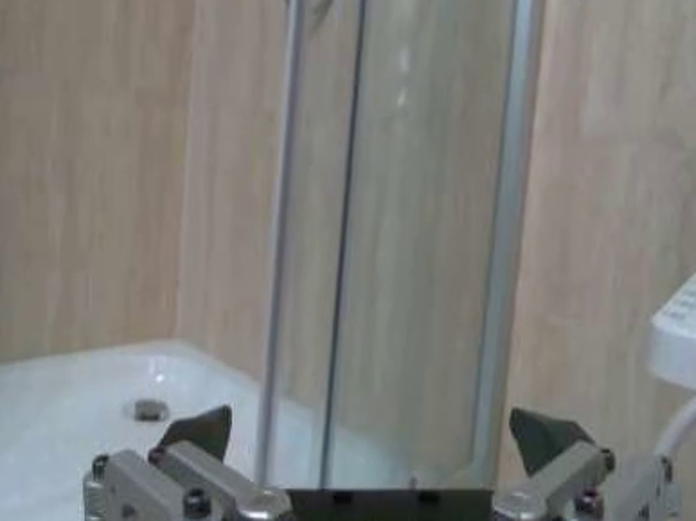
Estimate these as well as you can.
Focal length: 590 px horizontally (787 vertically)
> how far away is point (60, 491) from the camera in this shot
1. 148 centimeters 2. 96 centimeters
2
> Please tell me the depth of point (202, 396) as seen from the camera.
1. 45 centimeters 2. 126 centimeters 3. 63 centimeters 4. 89 centimeters
2
> between point (619, 13) and point (49, 151) which is further from camera
1. point (619, 13) 2. point (49, 151)
2
> Report the point-to-point distance between point (202, 396) and point (410, 144).
1. 61 centimeters 2. 128 centimeters
1
> Of the two, point (410, 144) and point (76, 9), which one is farther back?
1. point (76, 9) 2. point (410, 144)
1
> What is the depth value of point (103, 397)?
1. 122 centimeters 2. 42 centimeters 3. 24 centimeters 4. 71 centimeters
1
> How much distance lies between point (103, 397) and point (49, 151), point to point?
1. 14 centimeters 2. 23 centimeters 3. 40 centimeters
3
